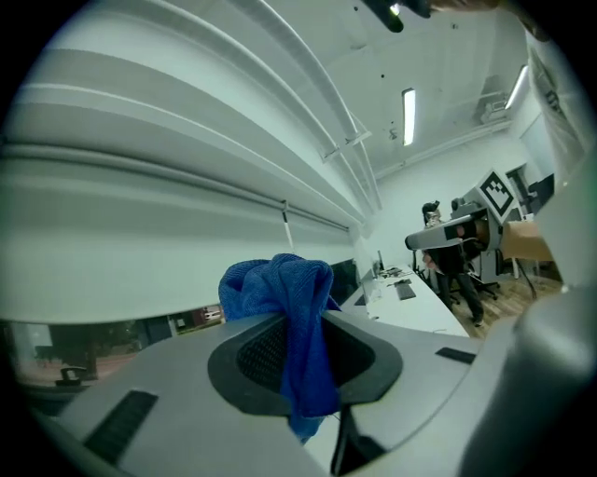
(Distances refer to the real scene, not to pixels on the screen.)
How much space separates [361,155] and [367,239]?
241.4 centimetres

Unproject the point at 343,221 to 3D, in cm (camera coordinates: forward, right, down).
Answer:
(211.8, 68.4, -28.5)

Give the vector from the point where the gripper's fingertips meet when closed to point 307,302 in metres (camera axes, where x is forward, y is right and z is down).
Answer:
(-0.010, -0.002, -0.006)

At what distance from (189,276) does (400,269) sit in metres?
2.870

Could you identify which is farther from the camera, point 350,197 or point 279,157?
point 350,197

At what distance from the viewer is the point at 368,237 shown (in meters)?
3.133

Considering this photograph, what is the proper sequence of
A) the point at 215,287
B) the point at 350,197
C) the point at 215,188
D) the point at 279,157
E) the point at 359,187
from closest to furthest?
the point at 215,287 < the point at 215,188 < the point at 279,157 < the point at 359,187 < the point at 350,197

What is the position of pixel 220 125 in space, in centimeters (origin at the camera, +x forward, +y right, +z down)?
(55.6, -41.1, -59.8)

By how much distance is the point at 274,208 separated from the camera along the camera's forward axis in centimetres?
105.9

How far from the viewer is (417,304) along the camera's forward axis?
0.811m

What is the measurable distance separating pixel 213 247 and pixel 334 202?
162.4 centimetres

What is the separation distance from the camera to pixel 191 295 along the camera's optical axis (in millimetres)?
436

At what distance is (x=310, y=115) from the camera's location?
2.175 feet

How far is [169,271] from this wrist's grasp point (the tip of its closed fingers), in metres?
0.568

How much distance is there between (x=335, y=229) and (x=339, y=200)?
42.5cm

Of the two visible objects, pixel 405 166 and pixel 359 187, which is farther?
pixel 405 166

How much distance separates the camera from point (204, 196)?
0.619 metres

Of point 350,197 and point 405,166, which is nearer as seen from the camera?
point 350,197

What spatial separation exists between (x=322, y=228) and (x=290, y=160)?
0.892m

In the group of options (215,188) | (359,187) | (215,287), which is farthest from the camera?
(359,187)

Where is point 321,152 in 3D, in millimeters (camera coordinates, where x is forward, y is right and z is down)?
(1034, 177, -714)

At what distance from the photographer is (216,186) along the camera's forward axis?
665 millimetres

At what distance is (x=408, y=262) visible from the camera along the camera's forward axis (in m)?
2.584

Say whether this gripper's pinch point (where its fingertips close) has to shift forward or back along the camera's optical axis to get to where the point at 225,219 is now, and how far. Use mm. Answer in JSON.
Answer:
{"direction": "forward", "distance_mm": 572}

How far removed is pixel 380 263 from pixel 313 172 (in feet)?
7.086

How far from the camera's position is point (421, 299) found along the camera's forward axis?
85.2 centimetres

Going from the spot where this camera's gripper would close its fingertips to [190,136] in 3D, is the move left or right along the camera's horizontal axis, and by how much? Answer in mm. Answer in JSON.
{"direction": "left", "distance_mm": 443}
